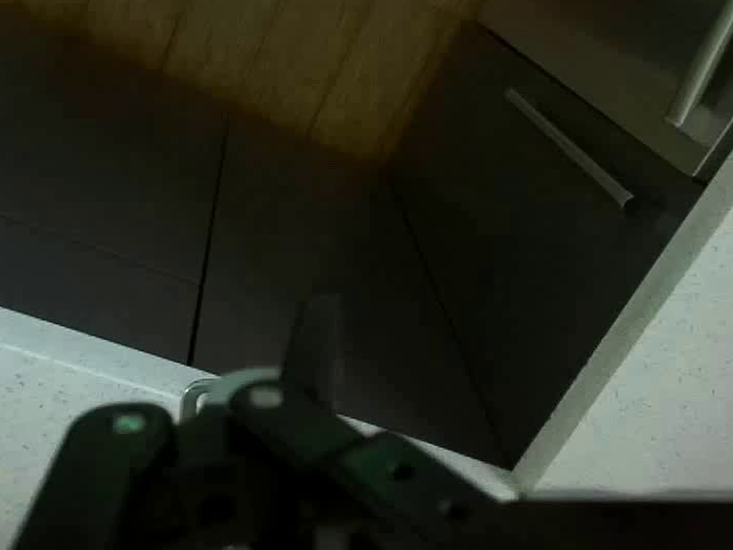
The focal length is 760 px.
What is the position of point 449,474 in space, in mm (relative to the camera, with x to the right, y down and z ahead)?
(10, 24, 92)

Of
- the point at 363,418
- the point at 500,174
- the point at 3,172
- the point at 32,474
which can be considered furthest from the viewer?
the point at 500,174

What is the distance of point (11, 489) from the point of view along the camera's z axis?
0.514 meters

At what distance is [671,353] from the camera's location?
52.3 cm

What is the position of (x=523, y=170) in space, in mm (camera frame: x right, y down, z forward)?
(165, -110, 786)

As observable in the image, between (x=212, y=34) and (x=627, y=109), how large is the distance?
73.0cm

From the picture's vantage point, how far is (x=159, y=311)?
23.70 inches

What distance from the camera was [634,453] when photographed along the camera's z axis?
0.563 meters

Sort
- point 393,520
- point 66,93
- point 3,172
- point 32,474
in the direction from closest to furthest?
point 393,520 → point 32,474 → point 3,172 → point 66,93

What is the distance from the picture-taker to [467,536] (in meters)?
0.083

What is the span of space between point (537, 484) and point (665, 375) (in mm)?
124

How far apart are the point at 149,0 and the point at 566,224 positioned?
30.44 inches

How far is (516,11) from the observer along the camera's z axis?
0.989m

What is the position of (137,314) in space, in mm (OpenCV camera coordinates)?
(-173, 30, 587)

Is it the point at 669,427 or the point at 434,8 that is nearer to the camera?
the point at 669,427

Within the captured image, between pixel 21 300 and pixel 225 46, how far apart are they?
0.729 meters

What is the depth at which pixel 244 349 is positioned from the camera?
0.605 metres

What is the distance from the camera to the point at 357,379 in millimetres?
630

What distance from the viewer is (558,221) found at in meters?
0.680

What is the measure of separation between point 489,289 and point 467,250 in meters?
0.094

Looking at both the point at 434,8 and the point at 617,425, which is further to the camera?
the point at 434,8

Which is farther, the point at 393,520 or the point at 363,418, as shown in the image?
the point at 363,418

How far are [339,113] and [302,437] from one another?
1.158 meters
